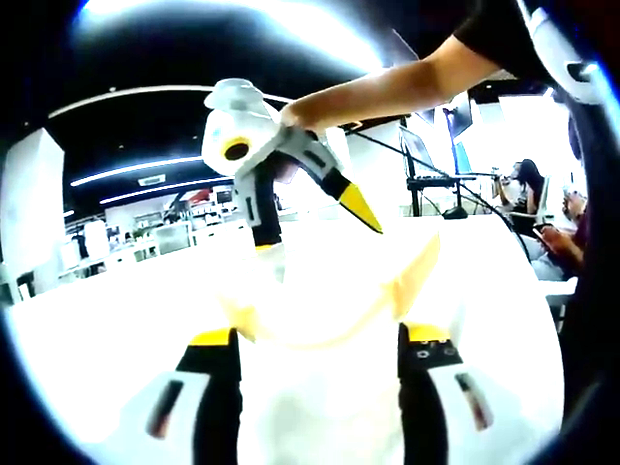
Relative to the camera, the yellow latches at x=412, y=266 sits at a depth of 102 millimeters.
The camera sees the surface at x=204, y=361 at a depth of 65 millimeters.
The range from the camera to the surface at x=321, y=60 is 2129 millimeters.
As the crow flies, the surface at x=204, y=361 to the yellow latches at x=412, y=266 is 113 millimeters.
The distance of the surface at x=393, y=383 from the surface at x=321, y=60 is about 3232 millimeters.
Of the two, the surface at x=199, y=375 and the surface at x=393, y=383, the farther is the surface at x=393, y=383.
